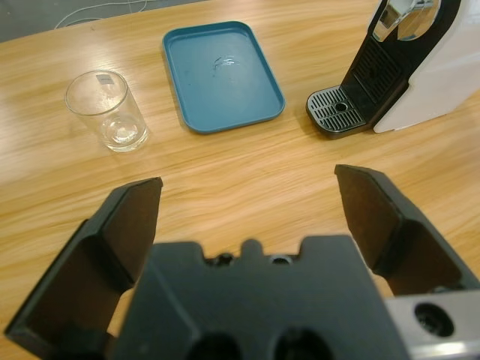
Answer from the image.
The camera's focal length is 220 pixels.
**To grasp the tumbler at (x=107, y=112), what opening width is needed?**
It measures about 6.8 centimeters.

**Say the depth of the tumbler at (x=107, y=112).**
Approximately 25.3 centimeters.

